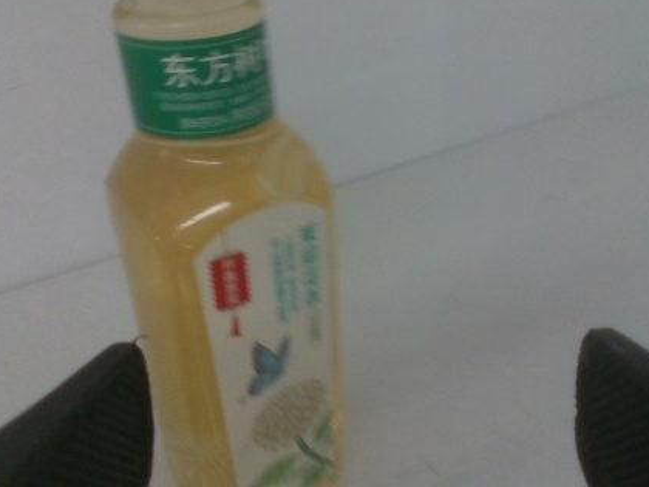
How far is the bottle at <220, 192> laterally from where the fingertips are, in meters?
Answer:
0.036 m left, approximately.
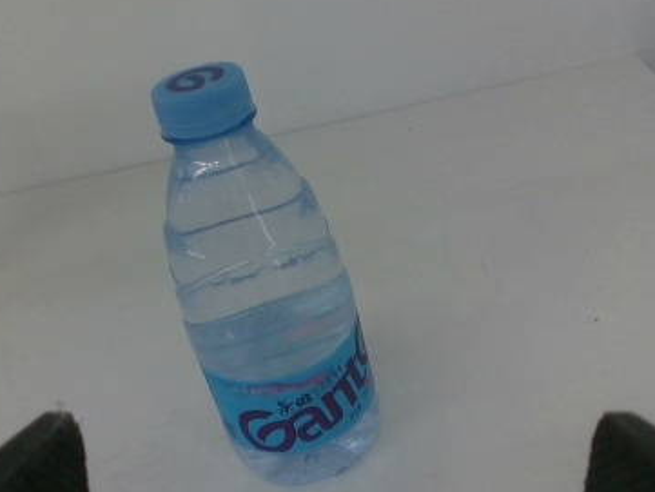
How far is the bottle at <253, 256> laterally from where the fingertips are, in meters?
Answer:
0.019 m left, approximately.
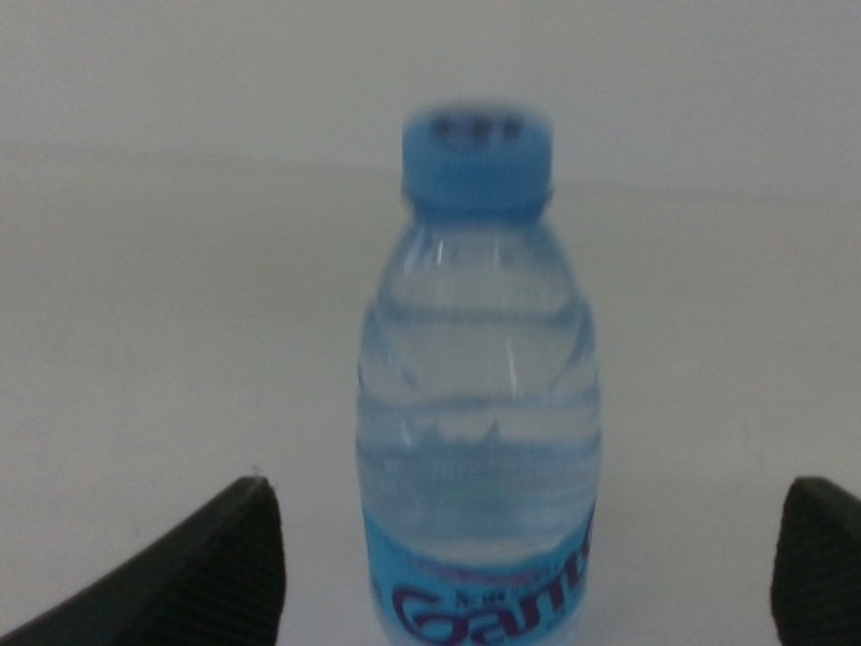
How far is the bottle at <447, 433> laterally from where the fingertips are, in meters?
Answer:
0.015 m left, approximately.
